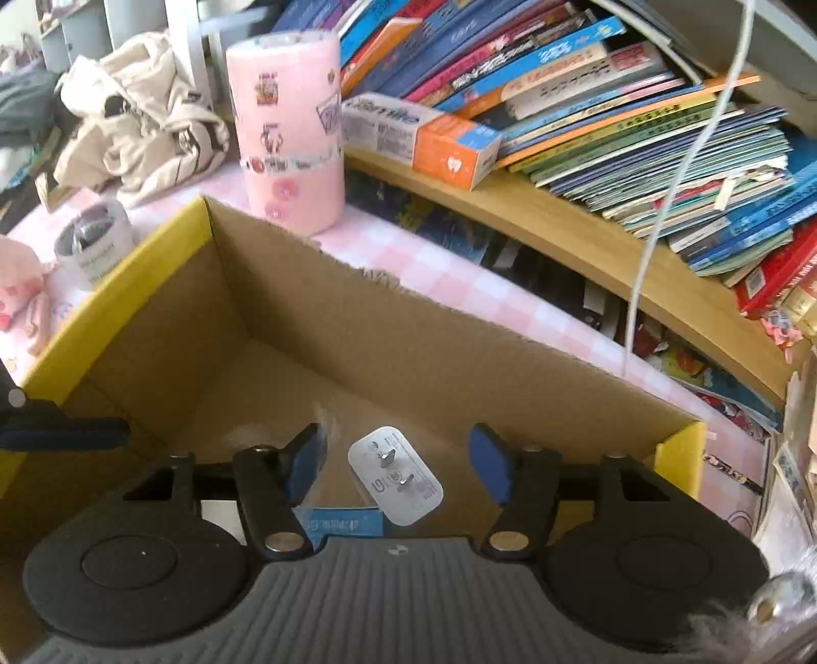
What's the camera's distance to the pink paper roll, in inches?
8.8

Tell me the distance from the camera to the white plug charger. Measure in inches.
8.2

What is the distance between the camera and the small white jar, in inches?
9.6

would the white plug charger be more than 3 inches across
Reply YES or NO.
NO

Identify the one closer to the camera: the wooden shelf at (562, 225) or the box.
box

